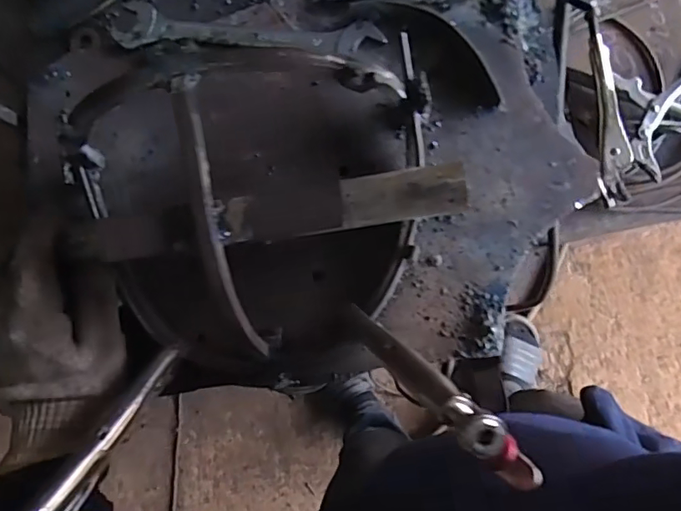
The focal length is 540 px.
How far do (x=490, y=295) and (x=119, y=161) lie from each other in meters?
0.297

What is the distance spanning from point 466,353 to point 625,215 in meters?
0.411

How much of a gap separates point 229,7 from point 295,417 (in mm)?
941

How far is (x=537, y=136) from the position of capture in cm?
37.6

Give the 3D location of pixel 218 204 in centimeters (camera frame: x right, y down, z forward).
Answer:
(-6.8, -2.9, 29.8)

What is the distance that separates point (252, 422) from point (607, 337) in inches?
31.02

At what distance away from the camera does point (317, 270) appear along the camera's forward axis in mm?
388

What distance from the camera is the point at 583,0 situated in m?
0.400

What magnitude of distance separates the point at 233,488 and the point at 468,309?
1030 mm

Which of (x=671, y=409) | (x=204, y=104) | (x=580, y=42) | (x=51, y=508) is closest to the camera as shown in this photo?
(x=51, y=508)

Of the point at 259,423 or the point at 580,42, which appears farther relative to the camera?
the point at 259,423

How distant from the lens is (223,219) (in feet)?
0.984

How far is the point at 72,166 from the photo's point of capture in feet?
1.283

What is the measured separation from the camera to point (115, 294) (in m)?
0.374

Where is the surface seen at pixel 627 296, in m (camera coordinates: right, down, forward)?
(0.600, 0.086, 1.143)

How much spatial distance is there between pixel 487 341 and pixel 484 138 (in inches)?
5.56

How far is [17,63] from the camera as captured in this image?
50.2 cm

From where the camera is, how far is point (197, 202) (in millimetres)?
288

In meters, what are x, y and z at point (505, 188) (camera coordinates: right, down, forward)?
(0.114, -0.046, 0.375)

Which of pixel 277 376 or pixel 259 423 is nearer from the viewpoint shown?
pixel 277 376

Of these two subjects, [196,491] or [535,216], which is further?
[196,491]

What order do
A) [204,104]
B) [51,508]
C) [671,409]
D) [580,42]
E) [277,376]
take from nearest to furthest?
[51,508] < [277,376] < [204,104] < [580,42] < [671,409]

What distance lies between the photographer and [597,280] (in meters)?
1.149
